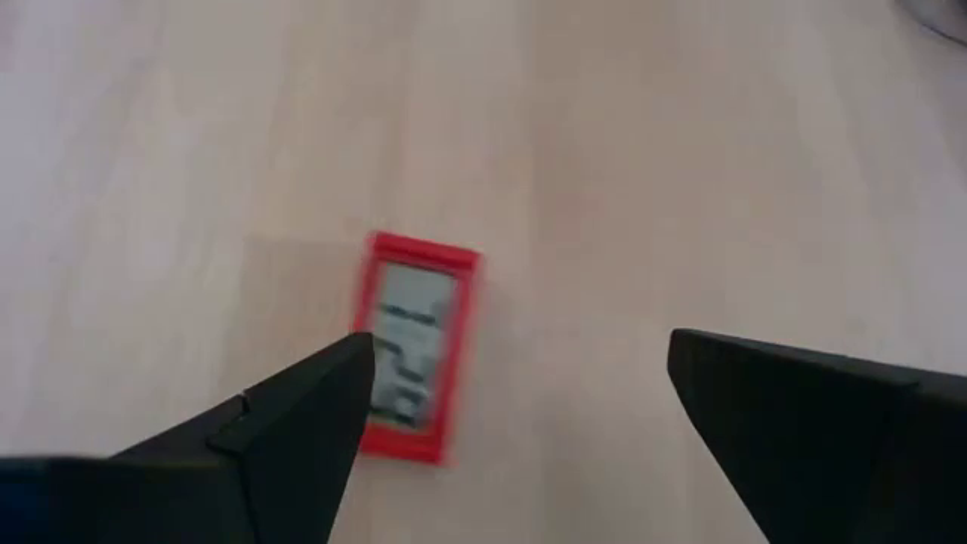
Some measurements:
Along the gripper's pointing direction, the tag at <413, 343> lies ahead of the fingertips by 29 mm.
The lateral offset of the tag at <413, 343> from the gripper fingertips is 30 mm to the left.
